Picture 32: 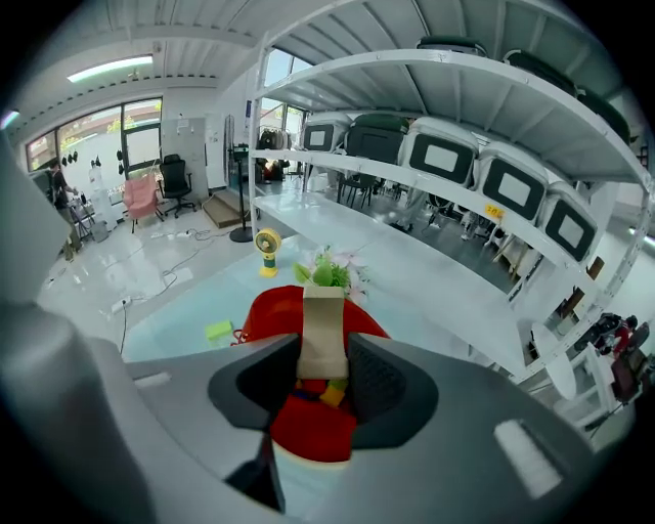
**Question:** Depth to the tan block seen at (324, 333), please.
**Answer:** 10.3 cm.

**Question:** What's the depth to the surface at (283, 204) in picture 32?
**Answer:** 112.4 cm.

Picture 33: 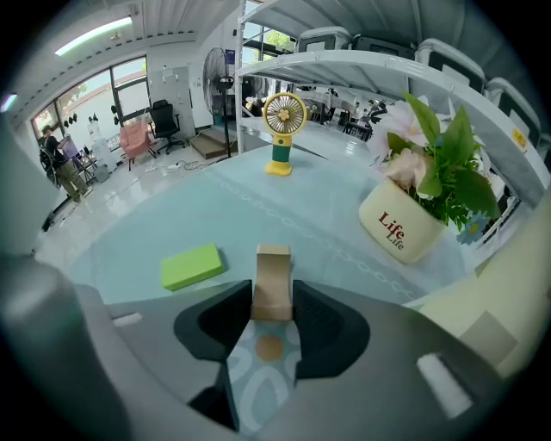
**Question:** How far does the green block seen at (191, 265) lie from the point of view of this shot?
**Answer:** 10.7 cm.

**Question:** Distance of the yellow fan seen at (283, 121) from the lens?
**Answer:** 19.7 cm.

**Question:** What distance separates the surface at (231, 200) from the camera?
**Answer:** 19.4 cm.

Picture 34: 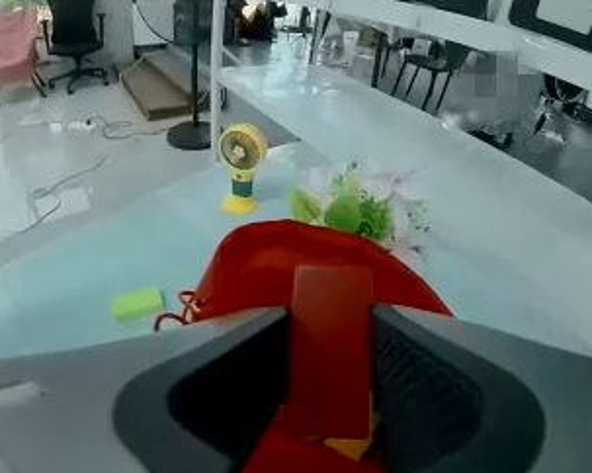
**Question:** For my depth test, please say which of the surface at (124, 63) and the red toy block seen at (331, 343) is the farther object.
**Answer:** The surface at (124, 63).

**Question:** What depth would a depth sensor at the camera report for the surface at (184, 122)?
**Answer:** 207.7 cm.

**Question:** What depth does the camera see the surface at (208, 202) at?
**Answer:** 52.5 cm.

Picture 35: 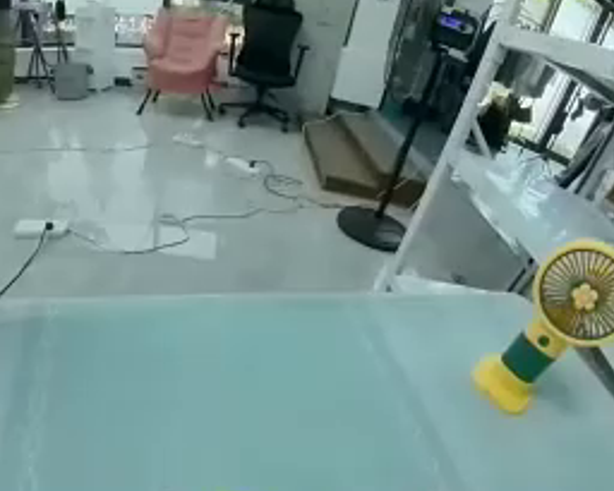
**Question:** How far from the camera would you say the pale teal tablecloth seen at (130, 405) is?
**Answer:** 19.1 cm.

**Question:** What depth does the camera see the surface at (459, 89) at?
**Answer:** 372.9 cm.

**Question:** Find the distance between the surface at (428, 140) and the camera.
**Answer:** 329.9 cm.

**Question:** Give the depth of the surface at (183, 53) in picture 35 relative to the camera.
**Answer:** 295.0 cm.

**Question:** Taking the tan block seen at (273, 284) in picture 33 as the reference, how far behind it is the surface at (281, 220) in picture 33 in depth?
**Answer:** 7.2 cm.

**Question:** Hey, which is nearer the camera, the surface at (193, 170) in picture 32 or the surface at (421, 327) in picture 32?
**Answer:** The surface at (421, 327) in picture 32.

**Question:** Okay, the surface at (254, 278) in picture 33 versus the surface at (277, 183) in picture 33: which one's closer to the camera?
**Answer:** The surface at (254, 278) in picture 33.

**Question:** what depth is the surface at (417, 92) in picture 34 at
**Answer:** 258.4 cm.

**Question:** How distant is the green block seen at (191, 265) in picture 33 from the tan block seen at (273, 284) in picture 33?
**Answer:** 7.9 cm.

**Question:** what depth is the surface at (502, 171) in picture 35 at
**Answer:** 102.5 cm.

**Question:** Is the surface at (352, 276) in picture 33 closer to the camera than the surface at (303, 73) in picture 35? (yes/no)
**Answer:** Yes.

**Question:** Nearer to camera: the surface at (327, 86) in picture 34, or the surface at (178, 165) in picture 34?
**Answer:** The surface at (327, 86) in picture 34.

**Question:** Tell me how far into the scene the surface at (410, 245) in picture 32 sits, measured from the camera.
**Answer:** 88.5 cm.

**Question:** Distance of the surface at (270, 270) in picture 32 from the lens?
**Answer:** 48.8 cm.

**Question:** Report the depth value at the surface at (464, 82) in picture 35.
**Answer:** 370.1 cm.

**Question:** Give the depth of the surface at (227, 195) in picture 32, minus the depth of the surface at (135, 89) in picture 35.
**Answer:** -85.3 cm.

